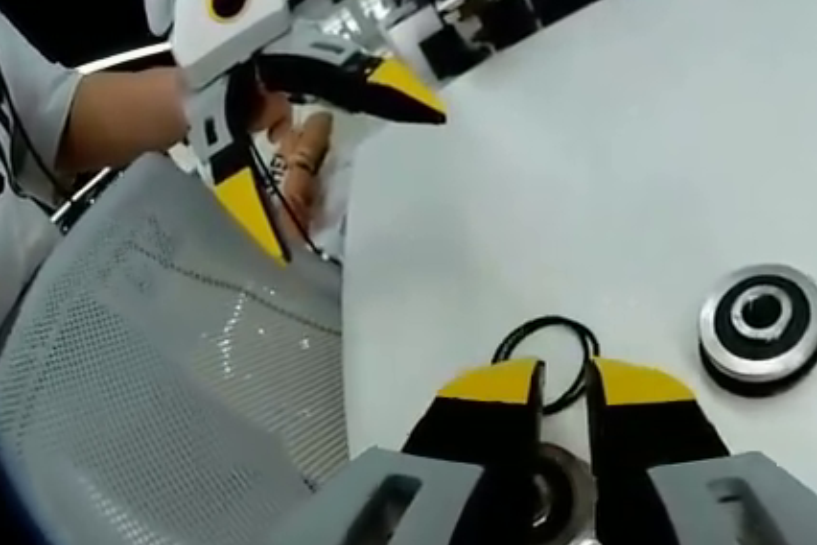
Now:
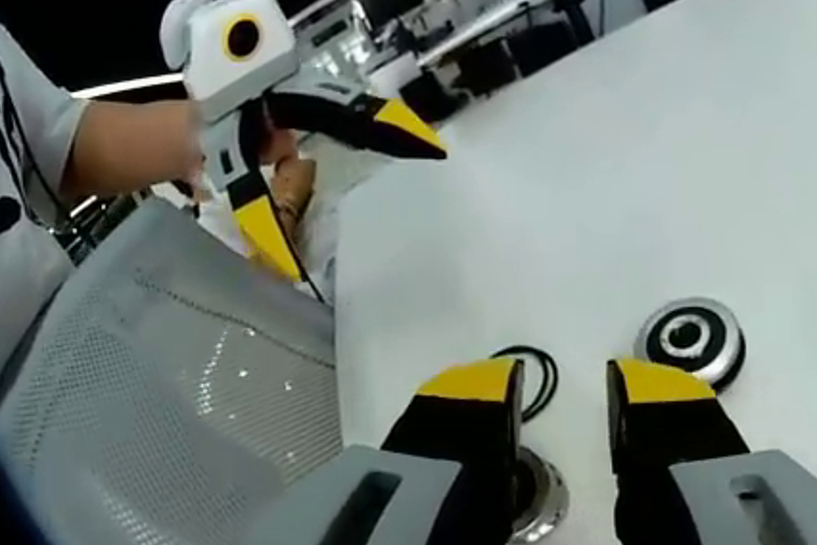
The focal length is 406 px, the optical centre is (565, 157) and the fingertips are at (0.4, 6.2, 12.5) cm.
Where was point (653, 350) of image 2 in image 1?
[722, 327]
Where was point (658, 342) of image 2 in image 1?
[729, 318]
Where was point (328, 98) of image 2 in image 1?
[322, 59]
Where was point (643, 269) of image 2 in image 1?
[670, 237]
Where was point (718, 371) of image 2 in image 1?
[800, 356]
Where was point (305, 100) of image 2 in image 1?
[298, 61]
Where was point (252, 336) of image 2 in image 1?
[252, 305]
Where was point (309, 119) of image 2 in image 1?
[303, 82]
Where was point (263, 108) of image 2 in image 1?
[255, 71]
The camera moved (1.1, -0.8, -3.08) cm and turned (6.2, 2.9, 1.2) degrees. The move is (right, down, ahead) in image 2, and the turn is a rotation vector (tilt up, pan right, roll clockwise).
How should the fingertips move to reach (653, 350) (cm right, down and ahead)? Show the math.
In image 1: (722, 327)
Lens distortion: too large to triangulate
Depth: about 13.9 cm
Right of the camera: about 3.3 cm
Down from the camera: about 7.3 cm
Offset = (right, down, depth) - fingertips = (3.3, 7.3, 13.9) - (0.4, 6.2, 12.5) = (2.9, 1.1, 1.4) cm
Between the fingers? maybe
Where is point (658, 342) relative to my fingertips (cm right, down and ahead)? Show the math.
In image 1: (729, 318)
Lens distortion: too large to triangulate
Depth: about 14.1 cm
Right of the camera: about 3.6 cm
Down from the camera: about 7.1 cm
Offset = (right, down, depth) - fingertips = (3.6, 7.1, 14.1) - (0.4, 6.2, 12.5) = (3.2, 0.9, 1.6) cm
Between the fingers? no
